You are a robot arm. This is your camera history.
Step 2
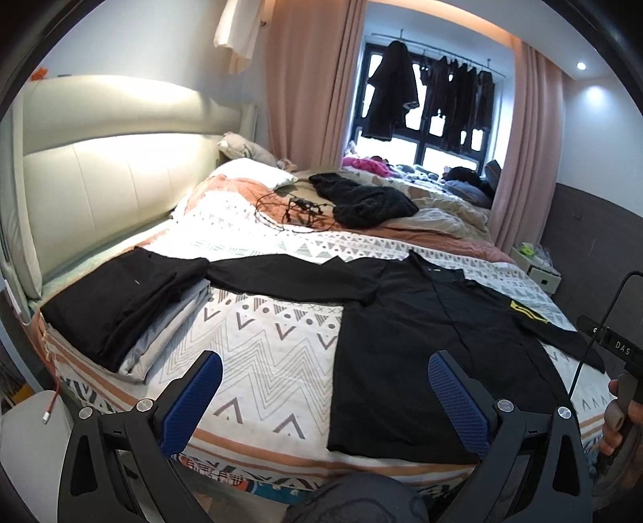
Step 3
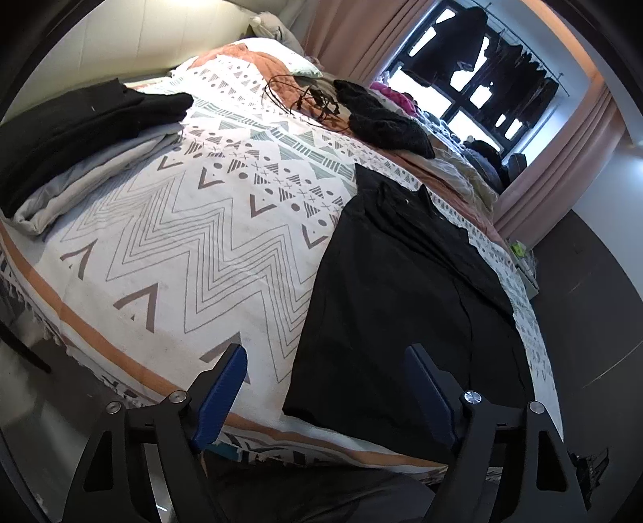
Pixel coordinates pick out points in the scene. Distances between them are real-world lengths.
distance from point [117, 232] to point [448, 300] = 45 cm
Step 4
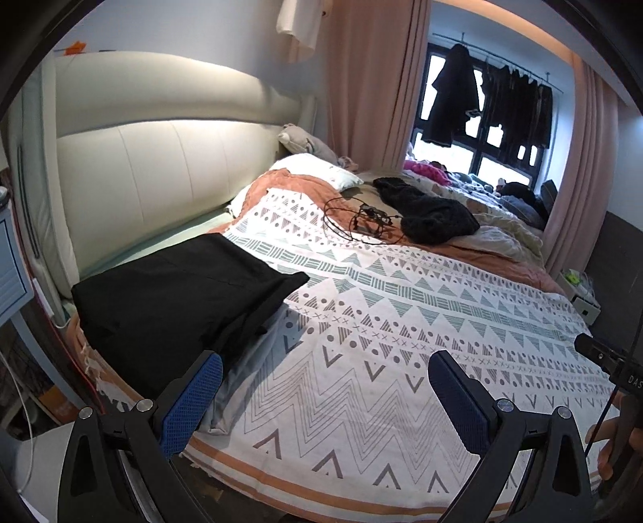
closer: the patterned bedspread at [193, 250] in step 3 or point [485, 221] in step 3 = the patterned bedspread at [193, 250] in step 3
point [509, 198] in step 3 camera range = 136 cm
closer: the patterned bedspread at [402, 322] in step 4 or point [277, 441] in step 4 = point [277, 441] in step 4
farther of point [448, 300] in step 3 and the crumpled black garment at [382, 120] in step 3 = the crumpled black garment at [382, 120] in step 3
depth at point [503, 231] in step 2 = 152 cm
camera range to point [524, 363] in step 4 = 45 cm
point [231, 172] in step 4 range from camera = 91 cm
